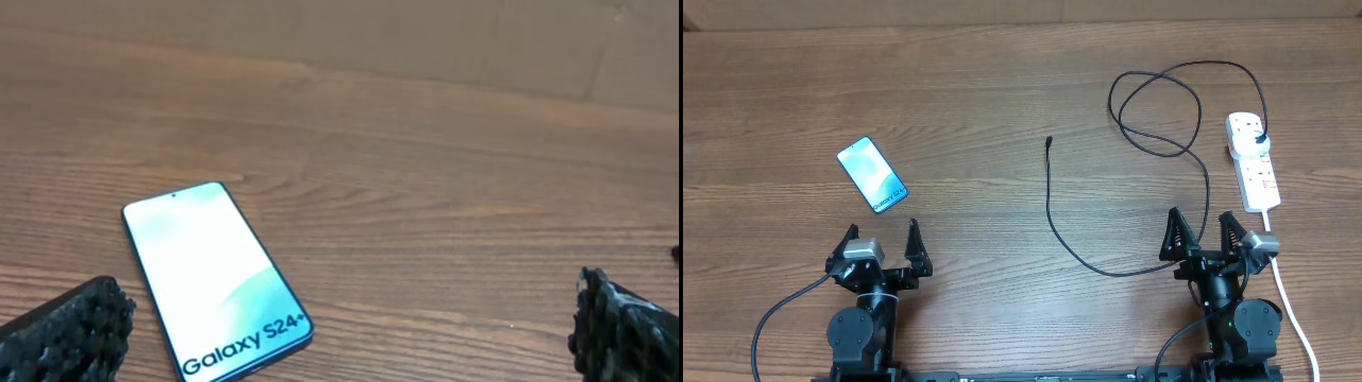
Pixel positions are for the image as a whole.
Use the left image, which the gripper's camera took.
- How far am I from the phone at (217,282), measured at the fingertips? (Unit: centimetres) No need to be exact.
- The fingertips are 22 cm from the phone at (217,282).
